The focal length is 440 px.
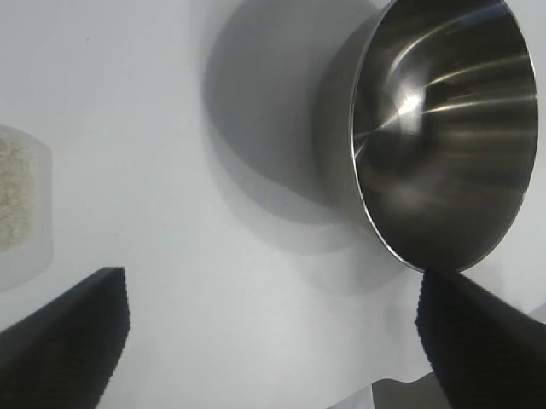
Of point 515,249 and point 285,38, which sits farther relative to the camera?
point 515,249

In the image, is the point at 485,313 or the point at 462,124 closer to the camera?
the point at 485,313

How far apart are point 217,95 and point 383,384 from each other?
0.32 meters

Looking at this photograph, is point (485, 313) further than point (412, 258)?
No

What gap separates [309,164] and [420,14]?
0.14 metres

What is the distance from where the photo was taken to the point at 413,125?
14.82 inches

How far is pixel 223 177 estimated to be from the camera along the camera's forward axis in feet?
1.05

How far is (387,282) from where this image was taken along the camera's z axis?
1.402 feet

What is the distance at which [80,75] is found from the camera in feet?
0.88

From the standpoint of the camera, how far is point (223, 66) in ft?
1.00

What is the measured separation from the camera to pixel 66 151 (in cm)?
26.8

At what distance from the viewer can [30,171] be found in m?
0.26

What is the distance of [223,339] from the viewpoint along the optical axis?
1.131 feet

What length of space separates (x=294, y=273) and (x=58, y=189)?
0.19 m

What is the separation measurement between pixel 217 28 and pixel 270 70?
0.05m

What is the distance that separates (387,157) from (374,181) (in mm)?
25

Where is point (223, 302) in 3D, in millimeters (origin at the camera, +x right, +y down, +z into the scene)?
(-39, 83, 339)

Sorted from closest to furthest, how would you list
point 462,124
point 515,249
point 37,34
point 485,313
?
point 485,313 < point 37,34 < point 462,124 < point 515,249

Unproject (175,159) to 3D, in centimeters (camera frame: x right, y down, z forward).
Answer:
(-6.8, -2.4, 30.0)

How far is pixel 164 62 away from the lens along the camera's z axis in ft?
0.94

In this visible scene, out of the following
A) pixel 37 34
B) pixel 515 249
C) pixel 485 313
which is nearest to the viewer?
pixel 485 313

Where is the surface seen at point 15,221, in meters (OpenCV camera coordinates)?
(-0.149, 0.015, 0.256)
